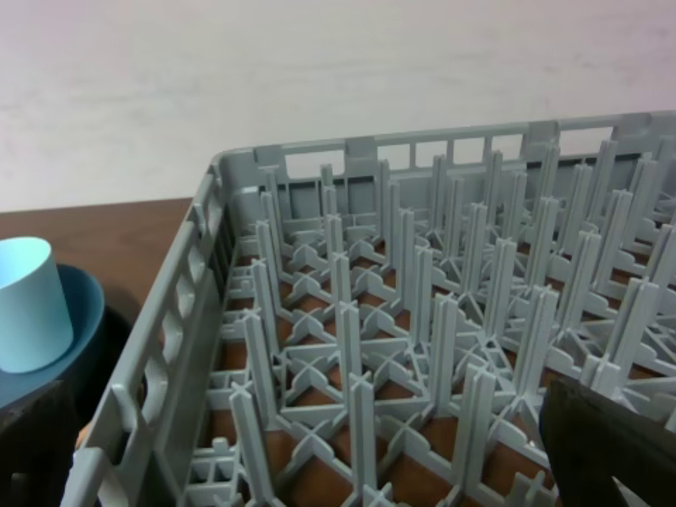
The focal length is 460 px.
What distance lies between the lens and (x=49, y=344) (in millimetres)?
318

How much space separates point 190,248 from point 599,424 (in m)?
0.283

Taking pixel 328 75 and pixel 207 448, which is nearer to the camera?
pixel 207 448

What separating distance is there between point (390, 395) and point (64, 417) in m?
0.241

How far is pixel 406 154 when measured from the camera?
1.689 ft

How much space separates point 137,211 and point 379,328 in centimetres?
38.8

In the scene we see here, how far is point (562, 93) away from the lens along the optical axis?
542 mm

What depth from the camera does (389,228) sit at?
1.463 feet

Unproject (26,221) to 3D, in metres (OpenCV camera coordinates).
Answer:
(-0.413, -0.042, 0.576)

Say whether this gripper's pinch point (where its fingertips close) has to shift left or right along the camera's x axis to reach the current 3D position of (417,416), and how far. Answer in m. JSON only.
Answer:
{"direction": "right", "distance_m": 0.053}

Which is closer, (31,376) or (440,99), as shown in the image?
(31,376)

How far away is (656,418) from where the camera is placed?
10.72 inches

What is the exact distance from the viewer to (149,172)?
0.581 metres

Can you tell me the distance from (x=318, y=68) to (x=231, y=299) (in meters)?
0.292

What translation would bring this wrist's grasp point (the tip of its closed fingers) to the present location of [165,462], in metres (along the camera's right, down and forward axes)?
(-0.079, 0.069, 0.126)

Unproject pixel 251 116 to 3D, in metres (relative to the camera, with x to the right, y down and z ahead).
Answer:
(-0.105, -0.166, 0.547)

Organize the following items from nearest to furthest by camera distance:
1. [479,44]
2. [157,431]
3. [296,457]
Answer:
[157,431], [296,457], [479,44]

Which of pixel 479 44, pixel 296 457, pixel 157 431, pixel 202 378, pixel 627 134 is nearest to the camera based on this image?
pixel 157 431

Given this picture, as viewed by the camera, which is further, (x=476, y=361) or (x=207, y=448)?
(x=476, y=361)

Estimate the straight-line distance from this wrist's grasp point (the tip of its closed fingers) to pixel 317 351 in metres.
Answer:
0.230

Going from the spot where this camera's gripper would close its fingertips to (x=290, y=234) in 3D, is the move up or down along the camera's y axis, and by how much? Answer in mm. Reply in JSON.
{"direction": "up", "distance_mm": 54}

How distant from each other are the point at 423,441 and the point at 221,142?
1.429ft

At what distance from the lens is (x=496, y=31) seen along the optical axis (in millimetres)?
508

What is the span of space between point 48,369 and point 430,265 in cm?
28.8

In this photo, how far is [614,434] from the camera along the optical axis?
7.3 cm

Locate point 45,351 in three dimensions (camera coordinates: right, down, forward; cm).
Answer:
(-21.3, 7.1, 31.8)

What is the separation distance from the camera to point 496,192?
1.459 feet
